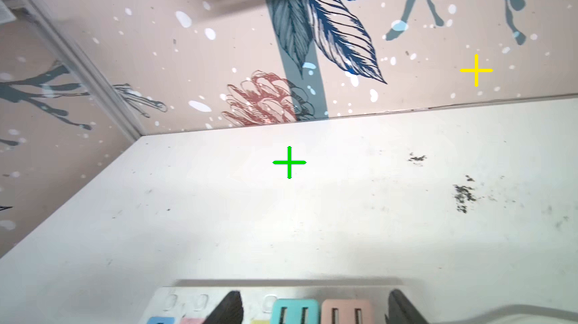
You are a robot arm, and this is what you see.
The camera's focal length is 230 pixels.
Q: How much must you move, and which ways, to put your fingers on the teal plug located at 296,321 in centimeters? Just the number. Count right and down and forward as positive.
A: -1, +9, +5
